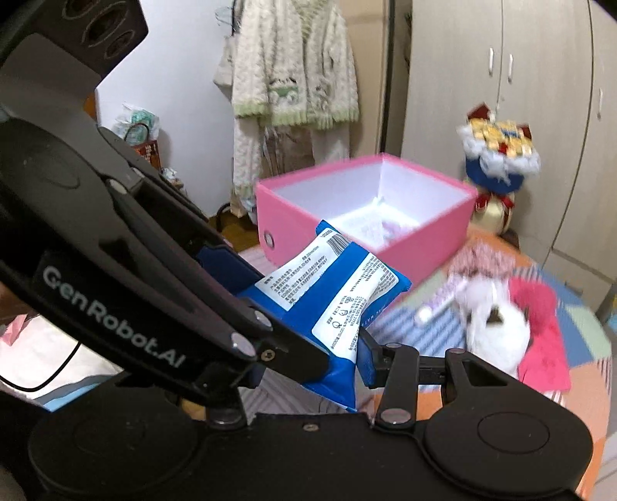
Input: Where in the image can you see the cardigan?
Output: (292, 65)
